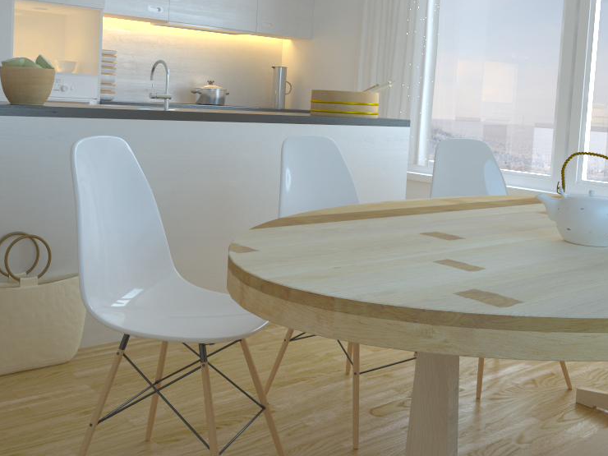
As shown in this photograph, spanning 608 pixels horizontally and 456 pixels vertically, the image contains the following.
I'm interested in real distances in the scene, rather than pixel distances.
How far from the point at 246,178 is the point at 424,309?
2.29 meters

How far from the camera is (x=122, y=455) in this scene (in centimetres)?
211

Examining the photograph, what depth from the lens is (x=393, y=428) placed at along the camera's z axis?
2.40 meters

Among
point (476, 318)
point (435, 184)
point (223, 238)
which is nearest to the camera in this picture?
point (476, 318)

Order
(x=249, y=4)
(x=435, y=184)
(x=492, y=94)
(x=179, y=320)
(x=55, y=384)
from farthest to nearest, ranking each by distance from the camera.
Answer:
1. (x=249, y=4)
2. (x=492, y=94)
3. (x=435, y=184)
4. (x=55, y=384)
5. (x=179, y=320)

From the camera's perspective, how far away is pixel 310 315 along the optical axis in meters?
1.15

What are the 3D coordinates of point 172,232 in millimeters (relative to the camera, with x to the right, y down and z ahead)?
(-562, 21, 3097)

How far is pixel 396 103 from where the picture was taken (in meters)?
5.26

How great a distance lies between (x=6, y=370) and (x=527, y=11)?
12.3 feet

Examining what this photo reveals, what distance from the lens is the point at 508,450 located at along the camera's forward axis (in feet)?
7.58

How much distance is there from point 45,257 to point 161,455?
3.26 feet

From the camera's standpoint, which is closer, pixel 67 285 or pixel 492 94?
pixel 67 285

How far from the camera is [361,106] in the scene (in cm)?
385

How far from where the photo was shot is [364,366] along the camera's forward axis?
293 cm

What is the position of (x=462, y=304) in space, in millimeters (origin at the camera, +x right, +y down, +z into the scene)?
(240, 114, 1128)

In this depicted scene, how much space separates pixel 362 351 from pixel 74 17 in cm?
322

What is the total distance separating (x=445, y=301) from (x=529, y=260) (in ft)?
1.42

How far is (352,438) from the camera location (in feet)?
7.60

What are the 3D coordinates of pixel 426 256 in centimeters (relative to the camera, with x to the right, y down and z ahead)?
(24, 6, 146)

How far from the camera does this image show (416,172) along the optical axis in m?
5.38

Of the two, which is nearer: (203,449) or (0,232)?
(203,449)

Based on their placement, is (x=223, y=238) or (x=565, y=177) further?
(x=565, y=177)

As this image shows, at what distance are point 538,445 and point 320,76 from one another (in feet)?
13.6
